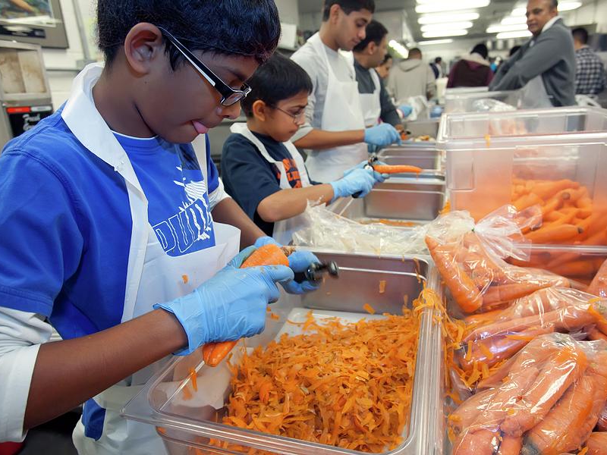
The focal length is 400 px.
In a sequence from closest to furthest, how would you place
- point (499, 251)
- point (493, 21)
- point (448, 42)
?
point (499, 251)
point (493, 21)
point (448, 42)

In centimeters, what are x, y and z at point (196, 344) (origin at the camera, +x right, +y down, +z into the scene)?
(-21, 23, 79)

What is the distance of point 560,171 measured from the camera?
165 cm

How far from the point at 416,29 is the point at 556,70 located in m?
13.6

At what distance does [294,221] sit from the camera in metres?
2.02

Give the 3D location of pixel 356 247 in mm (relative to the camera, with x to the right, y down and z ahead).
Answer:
(202, 76, 1506)

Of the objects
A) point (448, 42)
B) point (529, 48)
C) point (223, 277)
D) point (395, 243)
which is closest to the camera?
point (223, 277)

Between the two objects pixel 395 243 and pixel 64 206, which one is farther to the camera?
pixel 395 243

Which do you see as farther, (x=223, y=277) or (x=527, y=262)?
(x=527, y=262)

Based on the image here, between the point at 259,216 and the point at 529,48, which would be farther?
the point at 529,48

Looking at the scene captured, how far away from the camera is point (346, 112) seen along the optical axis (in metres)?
3.07

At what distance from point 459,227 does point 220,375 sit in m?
0.86

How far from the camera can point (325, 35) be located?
2.92m

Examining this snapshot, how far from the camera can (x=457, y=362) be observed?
35.9 inches

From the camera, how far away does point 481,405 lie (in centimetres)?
72

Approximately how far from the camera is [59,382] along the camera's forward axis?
67cm

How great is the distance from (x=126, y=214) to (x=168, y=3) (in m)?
0.44

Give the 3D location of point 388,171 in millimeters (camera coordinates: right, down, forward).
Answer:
(471, -307, 2197)

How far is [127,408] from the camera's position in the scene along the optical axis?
76 centimetres

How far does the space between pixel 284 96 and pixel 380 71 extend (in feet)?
17.1

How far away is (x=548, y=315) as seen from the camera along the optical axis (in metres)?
0.90

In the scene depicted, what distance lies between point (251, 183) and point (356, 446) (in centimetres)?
121

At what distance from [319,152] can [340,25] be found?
2.95 ft
